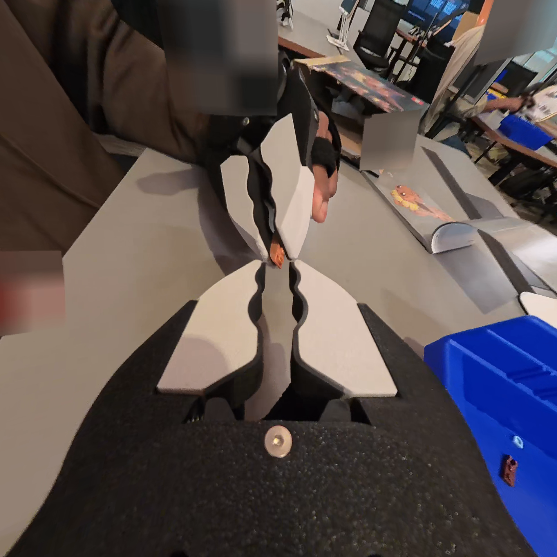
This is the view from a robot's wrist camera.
Work out how far the spot at column 312, row 146 is from the camera's viewpoint.
Its depth is about 16.1 cm.
Tell me if the spot at column 555, row 150 is beyond 600 cm from the camera.
No
Compute the depth of the spot at column 511, row 101 in camera coordinates.
That's 193.5 cm.
